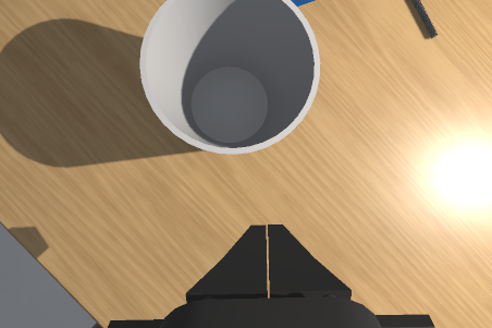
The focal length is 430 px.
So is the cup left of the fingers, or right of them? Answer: left
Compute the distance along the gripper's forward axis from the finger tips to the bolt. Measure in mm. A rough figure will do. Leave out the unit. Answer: 194
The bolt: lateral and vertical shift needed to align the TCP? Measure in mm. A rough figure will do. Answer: right 118 and up 76
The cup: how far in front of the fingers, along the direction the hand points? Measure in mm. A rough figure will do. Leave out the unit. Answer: 162
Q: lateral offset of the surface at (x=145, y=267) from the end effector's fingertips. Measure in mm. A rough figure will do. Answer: left 86
